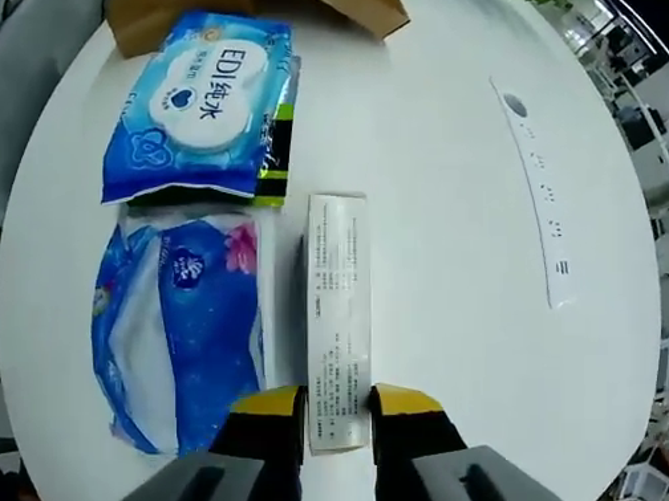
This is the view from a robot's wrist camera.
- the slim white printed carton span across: 0.027 m
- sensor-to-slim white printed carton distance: 0.117 m
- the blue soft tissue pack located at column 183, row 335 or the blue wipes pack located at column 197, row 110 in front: The blue soft tissue pack
